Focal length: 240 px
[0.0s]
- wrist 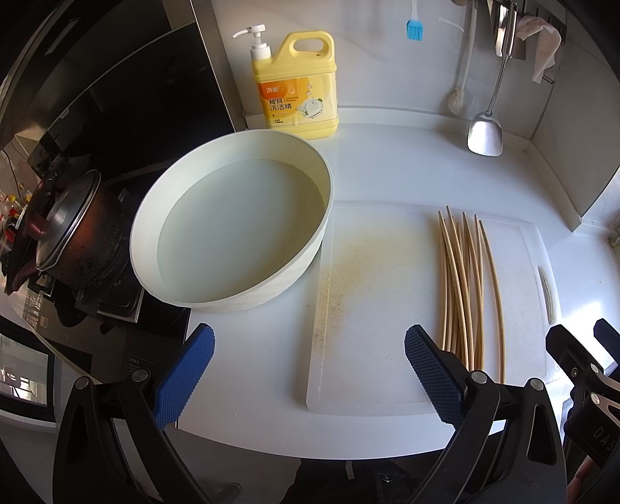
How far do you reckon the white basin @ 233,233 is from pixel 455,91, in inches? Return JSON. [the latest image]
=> {"result_in": 20.5}
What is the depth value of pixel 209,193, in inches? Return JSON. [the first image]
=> {"result_in": 13.8}
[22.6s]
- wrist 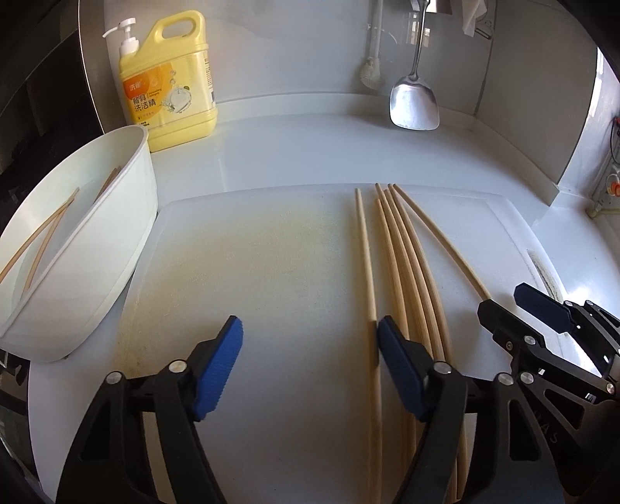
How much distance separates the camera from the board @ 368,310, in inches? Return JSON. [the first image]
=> {"result_in": 10.0}
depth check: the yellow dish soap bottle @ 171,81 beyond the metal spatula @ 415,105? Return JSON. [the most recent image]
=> {"result": false}
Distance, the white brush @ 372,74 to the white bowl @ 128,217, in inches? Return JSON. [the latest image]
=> {"result_in": 16.1}
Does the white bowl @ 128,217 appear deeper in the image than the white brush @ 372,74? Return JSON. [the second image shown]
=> {"result": false}
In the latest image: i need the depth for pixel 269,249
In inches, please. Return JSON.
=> {"result_in": 6.2}
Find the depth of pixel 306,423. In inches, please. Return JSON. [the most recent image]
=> {"result_in": 3.7}
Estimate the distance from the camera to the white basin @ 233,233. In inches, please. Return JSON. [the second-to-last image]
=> {"result_in": 12.1}
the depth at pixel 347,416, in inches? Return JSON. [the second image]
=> {"result_in": 3.8}
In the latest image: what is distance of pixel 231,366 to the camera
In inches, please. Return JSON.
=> {"result_in": 3.6}
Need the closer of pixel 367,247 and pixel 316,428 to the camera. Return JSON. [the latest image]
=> {"result": "pixel 316,428"}
